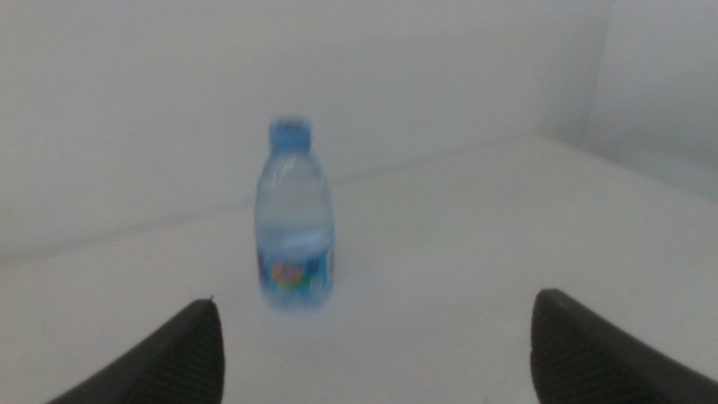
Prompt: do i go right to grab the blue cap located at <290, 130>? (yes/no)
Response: no

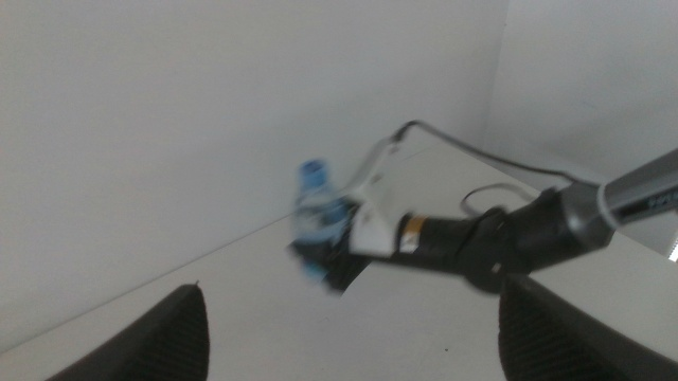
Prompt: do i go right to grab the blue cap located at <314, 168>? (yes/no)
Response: no

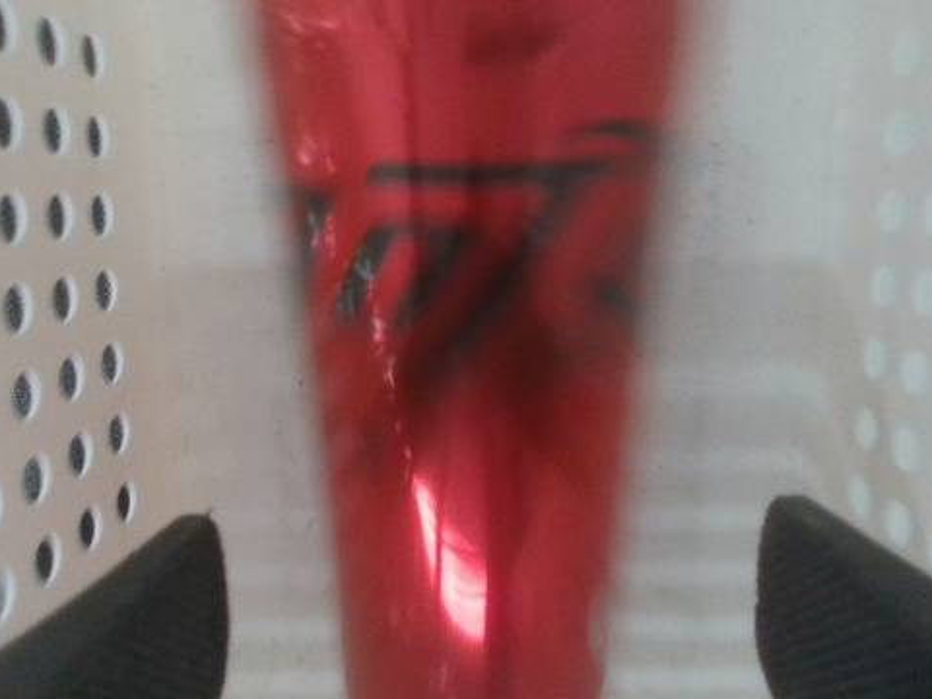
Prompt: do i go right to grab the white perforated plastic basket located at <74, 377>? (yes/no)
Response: no

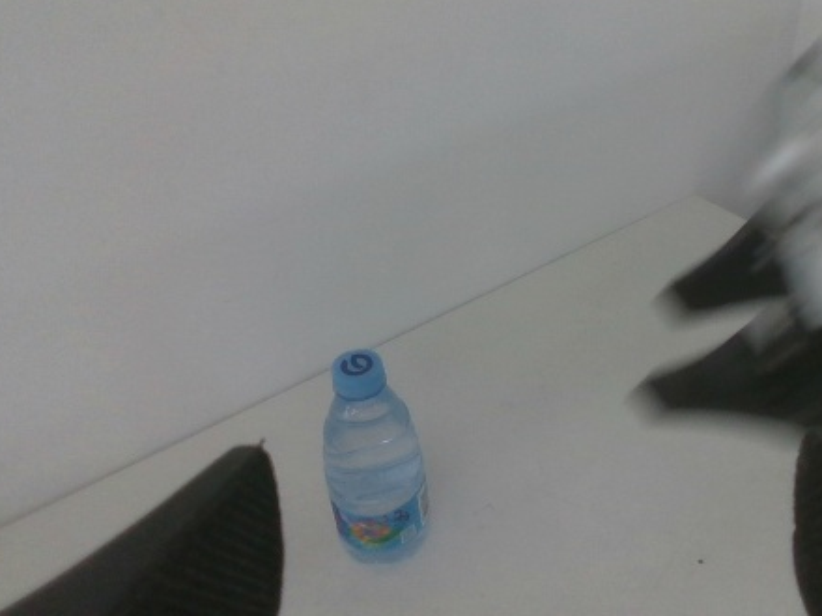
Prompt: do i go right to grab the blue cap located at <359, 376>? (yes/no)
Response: no

